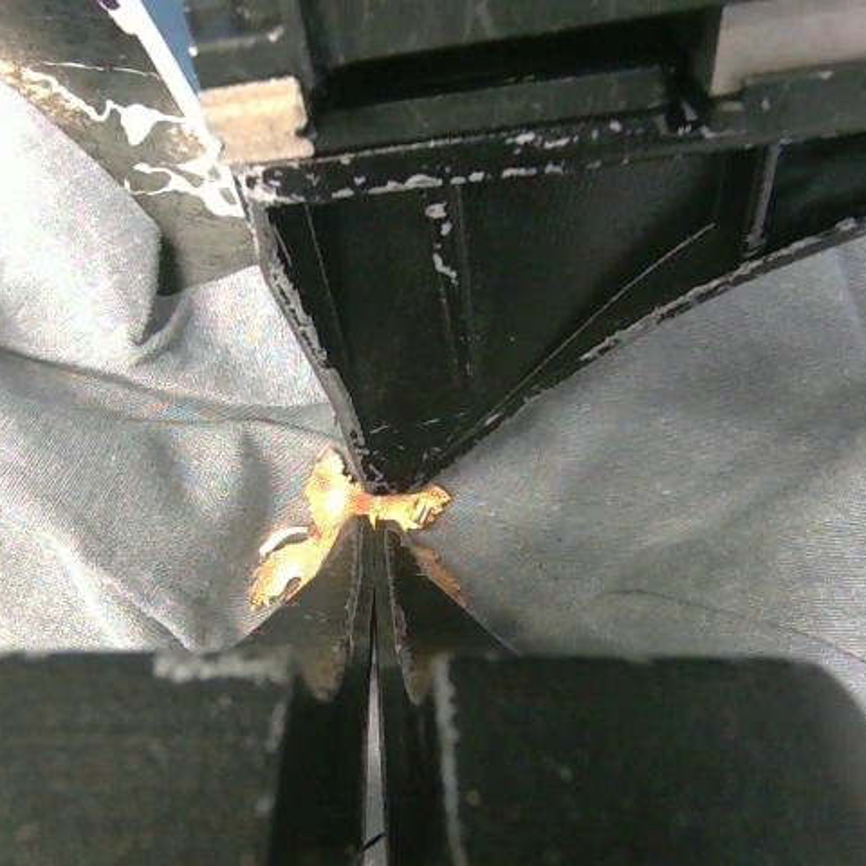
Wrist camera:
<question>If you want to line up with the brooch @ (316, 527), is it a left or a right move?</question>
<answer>left</answer>
